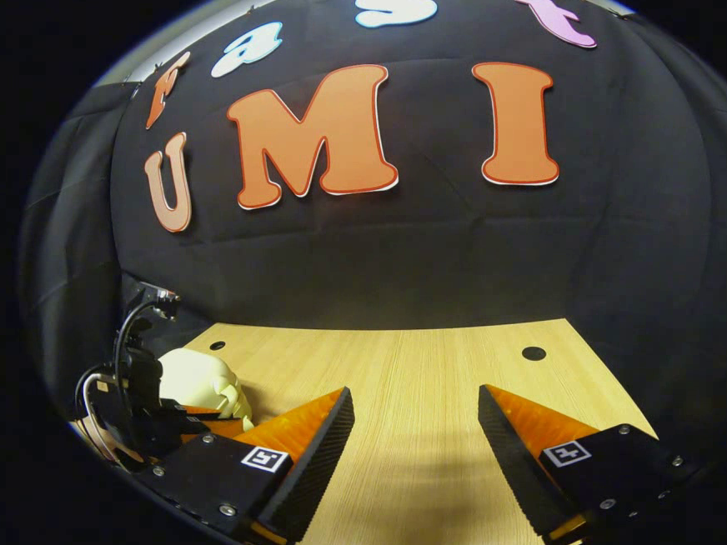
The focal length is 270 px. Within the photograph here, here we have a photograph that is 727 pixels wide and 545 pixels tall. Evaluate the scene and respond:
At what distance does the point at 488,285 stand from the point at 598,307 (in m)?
0.332

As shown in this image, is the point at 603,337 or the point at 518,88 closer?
the point at 518,88

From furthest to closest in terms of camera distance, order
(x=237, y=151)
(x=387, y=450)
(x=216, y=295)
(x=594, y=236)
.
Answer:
(x=216, y=295)
(x=237, y=151)
(x=594, y=236)
(x=387, y=450)

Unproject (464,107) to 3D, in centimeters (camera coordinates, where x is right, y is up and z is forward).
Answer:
(16.5, 34.1, 36.9)

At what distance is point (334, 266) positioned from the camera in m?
0.587

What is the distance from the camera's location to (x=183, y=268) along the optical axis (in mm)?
701

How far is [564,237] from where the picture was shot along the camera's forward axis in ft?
1.431

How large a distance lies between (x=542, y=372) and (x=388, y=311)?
1.226 feet

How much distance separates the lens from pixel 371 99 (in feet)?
1.301

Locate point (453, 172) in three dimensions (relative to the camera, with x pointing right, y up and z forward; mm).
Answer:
(156, 208, 436)

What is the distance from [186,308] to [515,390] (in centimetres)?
99.7

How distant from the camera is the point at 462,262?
519mm

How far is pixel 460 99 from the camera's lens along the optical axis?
0.363 metres

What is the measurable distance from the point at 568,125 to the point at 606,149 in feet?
0.360

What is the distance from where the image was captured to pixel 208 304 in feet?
2.454

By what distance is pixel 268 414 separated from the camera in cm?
42.1

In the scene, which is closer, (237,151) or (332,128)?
(332,128)

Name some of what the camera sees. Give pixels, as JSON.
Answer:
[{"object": "suitcase", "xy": [193, 377]}]
